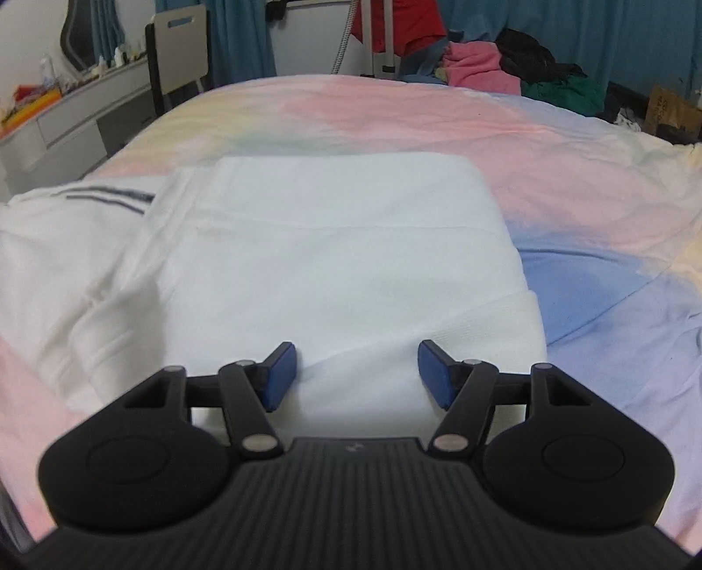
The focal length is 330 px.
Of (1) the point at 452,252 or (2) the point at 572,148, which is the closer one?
(1) the point at 452,252

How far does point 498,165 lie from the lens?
0.334 m

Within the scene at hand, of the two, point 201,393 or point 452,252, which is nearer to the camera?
point 201,393

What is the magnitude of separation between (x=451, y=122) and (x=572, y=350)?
0.360 metres

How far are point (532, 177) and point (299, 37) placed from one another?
5.664 feet

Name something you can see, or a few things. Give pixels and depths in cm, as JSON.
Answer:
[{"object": "pastel bed sheet", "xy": [438, 114], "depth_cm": 43.2}]

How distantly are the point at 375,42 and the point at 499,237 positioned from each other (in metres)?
1.303

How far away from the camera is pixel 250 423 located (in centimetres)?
6.2

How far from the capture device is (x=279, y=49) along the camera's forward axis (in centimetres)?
150.7

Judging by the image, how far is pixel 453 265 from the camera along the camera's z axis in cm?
15.5

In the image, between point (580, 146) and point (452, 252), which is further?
point (580, 146)

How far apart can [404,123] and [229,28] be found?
5.451 ft

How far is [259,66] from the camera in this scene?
1508 mm

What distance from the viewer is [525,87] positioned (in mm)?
980

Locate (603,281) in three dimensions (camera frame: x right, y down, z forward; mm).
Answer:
(199, 4, 213)

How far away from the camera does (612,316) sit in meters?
0.189

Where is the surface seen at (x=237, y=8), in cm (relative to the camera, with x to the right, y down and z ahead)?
(-65.7, -145.3, 124.3)

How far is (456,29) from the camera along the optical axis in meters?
1.158
